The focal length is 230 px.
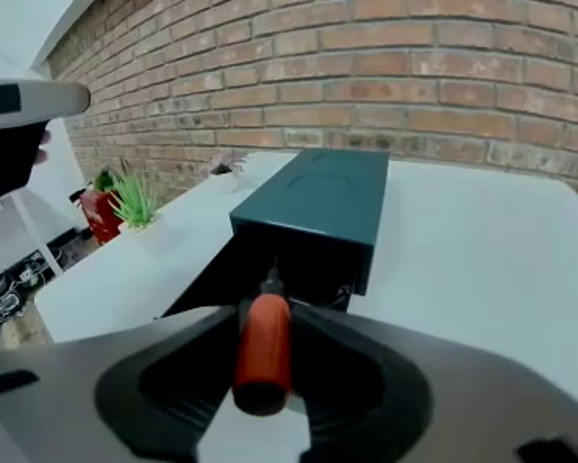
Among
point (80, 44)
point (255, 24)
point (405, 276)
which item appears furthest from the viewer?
point (80, 44)

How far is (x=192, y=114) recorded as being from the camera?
652 mm

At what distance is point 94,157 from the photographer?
3.684 feet

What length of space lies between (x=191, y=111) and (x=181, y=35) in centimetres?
24.1

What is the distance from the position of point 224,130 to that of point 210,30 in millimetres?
291

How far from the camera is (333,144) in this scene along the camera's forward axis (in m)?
0.539

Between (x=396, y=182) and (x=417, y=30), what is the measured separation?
30.4 centimetres

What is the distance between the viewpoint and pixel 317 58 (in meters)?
0.432

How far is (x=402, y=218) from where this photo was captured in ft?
1.055

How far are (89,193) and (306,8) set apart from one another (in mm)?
1333

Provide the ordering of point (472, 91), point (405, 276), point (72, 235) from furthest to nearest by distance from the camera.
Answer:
point (72, 235)
point (472, 91)
point (405, 276)

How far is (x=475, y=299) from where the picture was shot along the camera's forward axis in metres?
0.202

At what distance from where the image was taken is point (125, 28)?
54.6 cm

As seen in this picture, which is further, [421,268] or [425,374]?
[421,268]

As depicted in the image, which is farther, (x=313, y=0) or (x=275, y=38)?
(x=275, y=38)

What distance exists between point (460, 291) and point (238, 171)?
1.220 ft

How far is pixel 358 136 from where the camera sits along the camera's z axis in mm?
503

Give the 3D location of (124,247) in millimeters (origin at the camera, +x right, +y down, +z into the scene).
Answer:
(-241, 32, 303)

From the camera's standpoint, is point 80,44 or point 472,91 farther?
point 80,44

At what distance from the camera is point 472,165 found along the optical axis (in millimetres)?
432

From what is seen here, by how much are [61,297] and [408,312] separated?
38.8cm

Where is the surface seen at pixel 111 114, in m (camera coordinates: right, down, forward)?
(-0.829, -0.521, 0.836)

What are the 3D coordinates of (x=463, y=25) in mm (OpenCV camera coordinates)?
(341, -363, 287)
